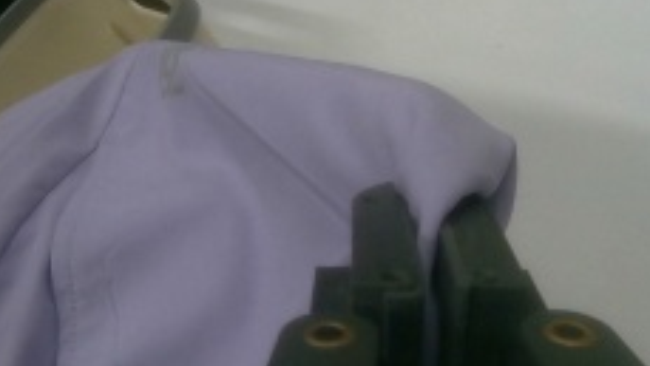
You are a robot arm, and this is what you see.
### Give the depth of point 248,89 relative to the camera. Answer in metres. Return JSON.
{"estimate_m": 0.177}

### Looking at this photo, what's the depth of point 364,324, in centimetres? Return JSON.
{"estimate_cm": 7.1}

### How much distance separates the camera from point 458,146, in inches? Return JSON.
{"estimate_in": 4.3}

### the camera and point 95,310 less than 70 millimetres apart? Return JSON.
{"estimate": false}

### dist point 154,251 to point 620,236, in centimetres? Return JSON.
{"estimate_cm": 16.4}

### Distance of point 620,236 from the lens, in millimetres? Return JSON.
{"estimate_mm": 223}

